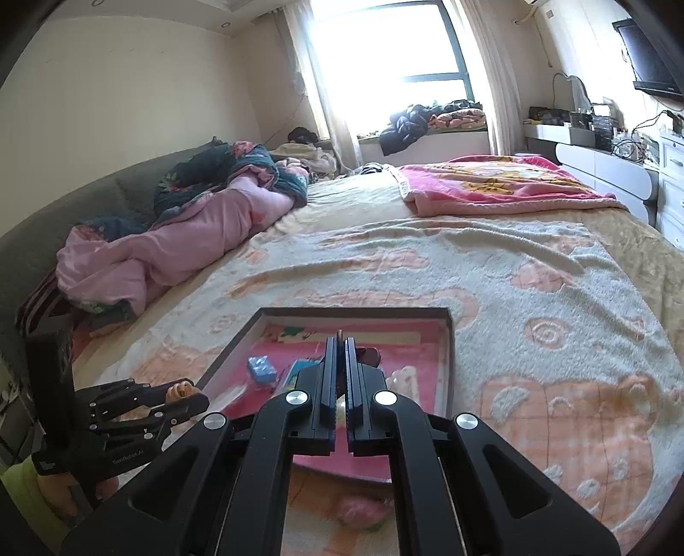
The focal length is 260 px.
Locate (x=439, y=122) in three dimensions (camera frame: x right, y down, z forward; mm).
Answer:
(1026, -1620, 2197)

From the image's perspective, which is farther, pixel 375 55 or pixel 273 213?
pixel 375 55

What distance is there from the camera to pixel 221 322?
0.514 m

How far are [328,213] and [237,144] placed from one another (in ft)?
2.579

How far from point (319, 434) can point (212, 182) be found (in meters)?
1.419

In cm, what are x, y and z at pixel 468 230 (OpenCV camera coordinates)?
(28.4, -11.1, 52.1)

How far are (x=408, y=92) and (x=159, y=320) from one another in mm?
3303

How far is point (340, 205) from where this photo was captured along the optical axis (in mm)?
1039

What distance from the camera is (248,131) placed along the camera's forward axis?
2451 millimetres

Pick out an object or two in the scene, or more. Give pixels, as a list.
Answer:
- dark brown oval hair clip [368, 356]

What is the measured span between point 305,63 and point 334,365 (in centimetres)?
295.3

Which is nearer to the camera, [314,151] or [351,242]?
[351,242]

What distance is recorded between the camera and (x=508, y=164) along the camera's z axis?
1095 millimetres

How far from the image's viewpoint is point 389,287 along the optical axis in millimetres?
460

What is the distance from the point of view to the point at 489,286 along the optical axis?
38.4cm

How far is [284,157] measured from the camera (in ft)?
6.777

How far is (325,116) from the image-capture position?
224.1 centimetres

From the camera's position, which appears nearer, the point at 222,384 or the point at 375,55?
the point at 222,384
